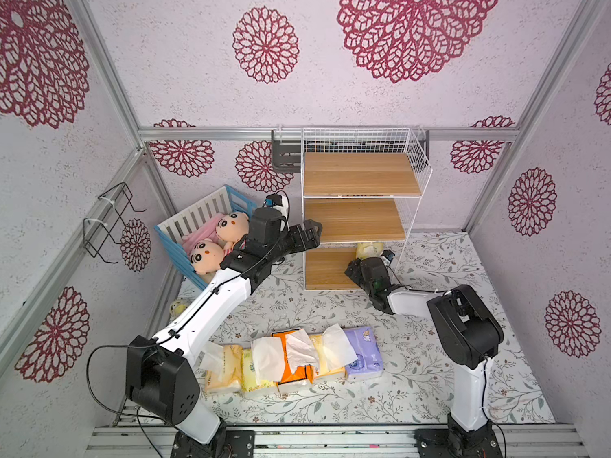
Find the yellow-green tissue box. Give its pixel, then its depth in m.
(261, 363), 0.822 m
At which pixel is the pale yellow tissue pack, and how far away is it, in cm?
(333, 352), 85.3 cm
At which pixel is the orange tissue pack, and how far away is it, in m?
(301, 359), 0.799 m
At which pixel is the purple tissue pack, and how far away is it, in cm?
(370, 361), 85.0 cm
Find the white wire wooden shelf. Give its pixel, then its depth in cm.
(364, 187), 76.8 cm
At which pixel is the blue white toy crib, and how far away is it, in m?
(173, 230), 1.005 m
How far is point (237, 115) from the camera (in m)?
0.92
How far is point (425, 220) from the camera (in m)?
1.26
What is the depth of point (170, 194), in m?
1.14
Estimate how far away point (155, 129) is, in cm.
94.0
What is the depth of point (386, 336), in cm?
95.0
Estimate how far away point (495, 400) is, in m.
0.83
